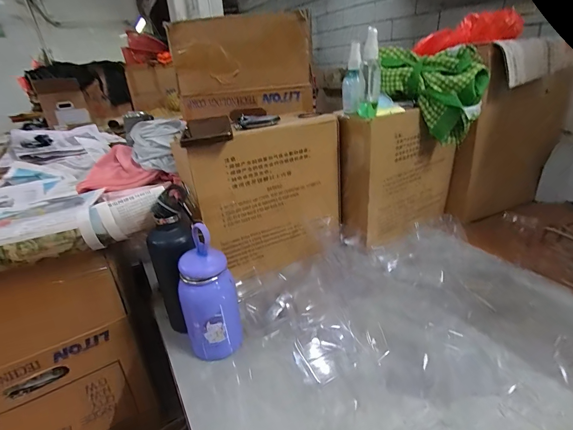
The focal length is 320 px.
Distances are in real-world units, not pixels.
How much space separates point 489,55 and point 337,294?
22.01 inches

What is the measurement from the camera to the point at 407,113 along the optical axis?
591mm

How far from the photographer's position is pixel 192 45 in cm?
72.0

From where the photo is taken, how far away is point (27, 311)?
0.489 metres

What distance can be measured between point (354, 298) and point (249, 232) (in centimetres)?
21.9

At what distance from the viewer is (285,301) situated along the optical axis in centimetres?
49.9

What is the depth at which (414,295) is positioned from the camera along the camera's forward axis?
20.73 inches

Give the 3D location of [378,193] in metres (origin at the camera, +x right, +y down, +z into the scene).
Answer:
(0.179, -0.041, 0.621)

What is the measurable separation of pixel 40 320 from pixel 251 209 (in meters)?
0.374

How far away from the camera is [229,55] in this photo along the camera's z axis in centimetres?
80.2

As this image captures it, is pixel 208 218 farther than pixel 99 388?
No

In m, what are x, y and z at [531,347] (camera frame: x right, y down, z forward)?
(0.332, 0.179, 0.433)

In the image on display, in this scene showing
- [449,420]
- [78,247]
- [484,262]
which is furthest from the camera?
[484,262]

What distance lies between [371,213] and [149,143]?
1.498ft

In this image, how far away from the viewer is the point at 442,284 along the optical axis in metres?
0.542

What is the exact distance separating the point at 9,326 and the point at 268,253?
1.373 feet

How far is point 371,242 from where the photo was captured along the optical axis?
652mm

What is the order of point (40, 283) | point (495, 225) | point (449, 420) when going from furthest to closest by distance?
1. point (495, 225)
2. point (40, 283)
3. point (449, 420)

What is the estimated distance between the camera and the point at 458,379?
0.401m

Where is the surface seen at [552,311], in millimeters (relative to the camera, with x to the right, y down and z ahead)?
(408, 148, 491)

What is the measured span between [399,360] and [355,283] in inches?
5.77

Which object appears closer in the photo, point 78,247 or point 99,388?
point 78,247

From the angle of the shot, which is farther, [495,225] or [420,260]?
[495,225]
